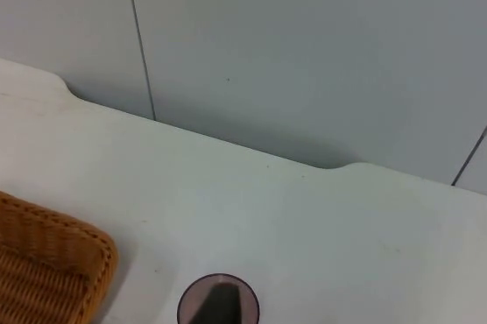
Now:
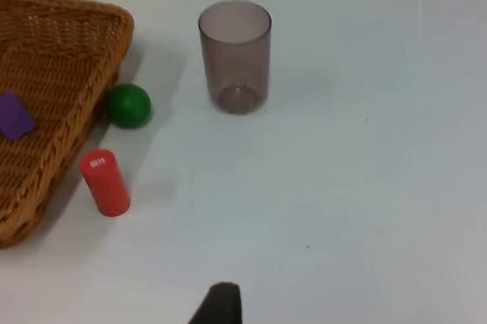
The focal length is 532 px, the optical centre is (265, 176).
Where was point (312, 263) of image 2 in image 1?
out of view
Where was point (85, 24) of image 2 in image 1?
[69, 241]
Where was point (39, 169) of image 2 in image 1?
out of view
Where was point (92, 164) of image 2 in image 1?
out of view
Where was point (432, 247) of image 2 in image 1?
out of view
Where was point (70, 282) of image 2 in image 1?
out of view
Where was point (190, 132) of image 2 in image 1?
out of view
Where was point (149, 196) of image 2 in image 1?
out of view
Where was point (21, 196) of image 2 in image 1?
out of view
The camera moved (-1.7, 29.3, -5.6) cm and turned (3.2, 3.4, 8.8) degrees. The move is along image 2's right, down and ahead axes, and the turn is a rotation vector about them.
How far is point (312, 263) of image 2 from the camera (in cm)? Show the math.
In image 1: out of view, so can't triangulate
Estimated depth ≈ 44.5 cm
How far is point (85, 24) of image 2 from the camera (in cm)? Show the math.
In image 1: (69, 241)
Lens distortion: small
Corrected for the turn = (69, 241) rotated by (-3.2, -3.4, -8.8) degrees = (45, 306)
Shift in y = 306 − 24 = 282 px
Pixels from centre = 306 − 176 = 130 px
Depth = (focal length × move down − pixels from centre × move ahead) ÷ shift = (532 × 29.3 − 130 × (-5.6)) ÷ 282 = (15587.6 − (-728)) ÷ 282 = 16315.6 ÷ 282 = 57.9 cm
